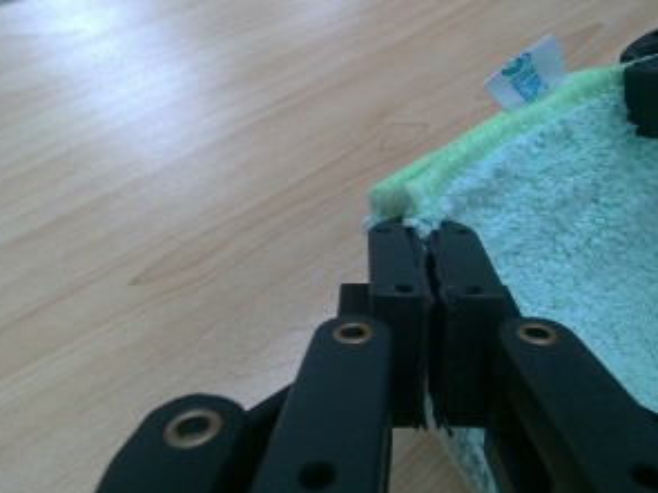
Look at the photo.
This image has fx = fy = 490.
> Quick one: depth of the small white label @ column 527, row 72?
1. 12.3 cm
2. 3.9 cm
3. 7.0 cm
1. 12.3 cm
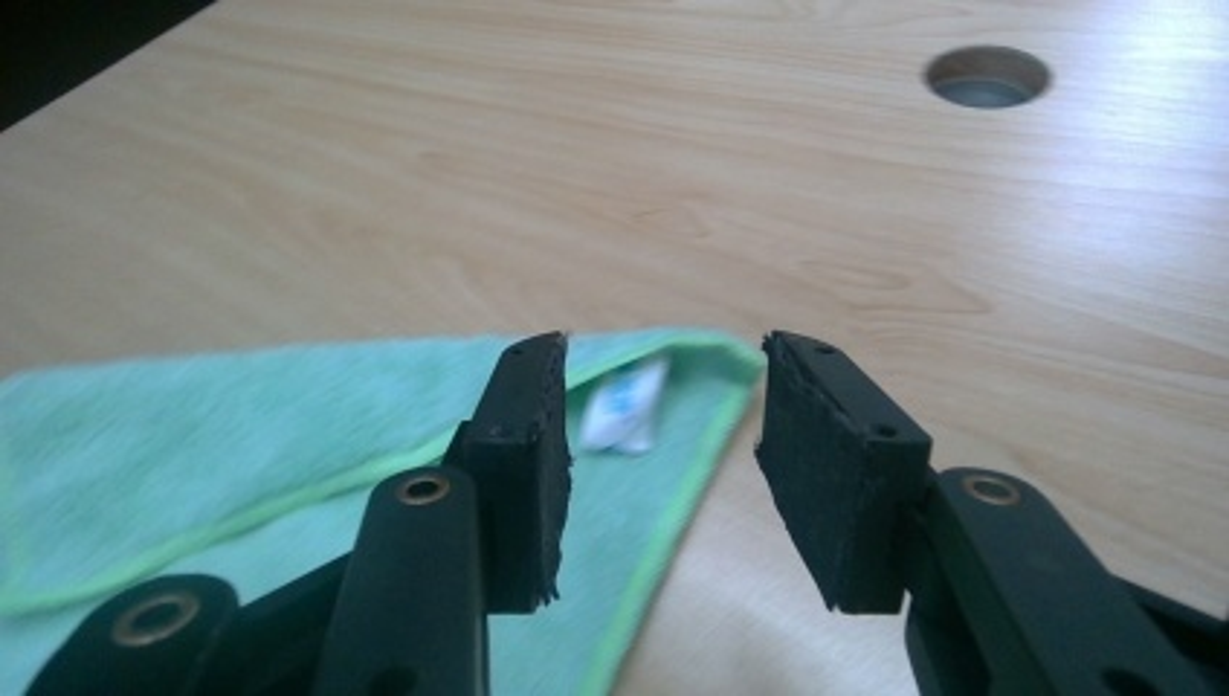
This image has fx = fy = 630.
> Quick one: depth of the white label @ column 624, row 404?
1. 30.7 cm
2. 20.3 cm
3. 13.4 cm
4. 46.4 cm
2. 20.3 cm
